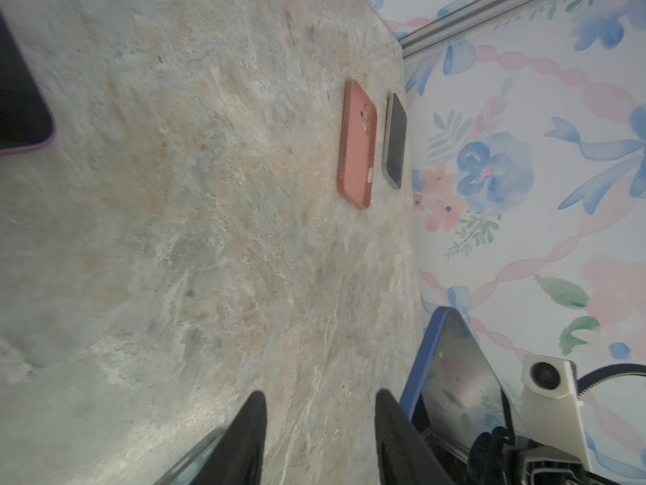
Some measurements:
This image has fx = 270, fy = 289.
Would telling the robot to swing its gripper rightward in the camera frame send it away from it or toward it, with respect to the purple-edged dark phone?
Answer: Away from it
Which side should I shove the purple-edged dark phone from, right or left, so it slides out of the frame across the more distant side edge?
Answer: Left
